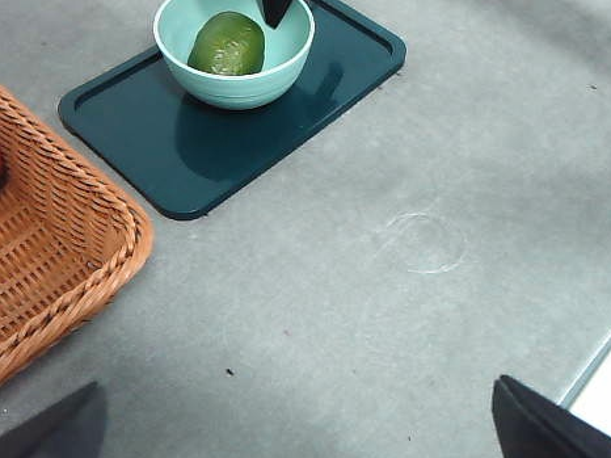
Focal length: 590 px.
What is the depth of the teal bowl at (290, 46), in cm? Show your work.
Actual span ≈ 11.8 cm
Edges: (158, 7), (300, 72)
Span in pixels = √((300 - 158)² + (72 - 7)²) = 156 px
Distance = focal length · actual span / span in pixels = 590 · 11.8 / 156 = 44.6 cm
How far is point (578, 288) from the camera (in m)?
0.400
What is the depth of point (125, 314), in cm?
38.2
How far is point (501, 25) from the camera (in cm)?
55.4
